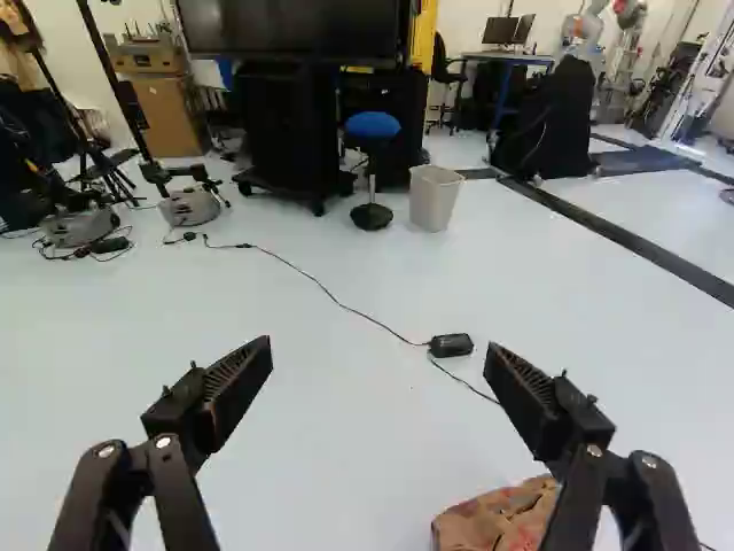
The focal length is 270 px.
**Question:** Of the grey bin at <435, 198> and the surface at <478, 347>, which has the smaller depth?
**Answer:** Pretty sure it's the surface at <478, 347>.

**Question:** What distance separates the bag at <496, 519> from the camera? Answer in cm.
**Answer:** That's 53 cm.

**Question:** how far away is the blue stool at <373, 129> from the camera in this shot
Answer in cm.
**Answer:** About 142 cm.

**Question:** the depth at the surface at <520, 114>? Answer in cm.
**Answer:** It's 278 cm away.

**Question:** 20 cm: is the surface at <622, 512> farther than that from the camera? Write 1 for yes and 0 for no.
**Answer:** 0

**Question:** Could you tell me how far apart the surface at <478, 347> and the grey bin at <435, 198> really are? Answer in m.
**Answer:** roughly 1.06 m

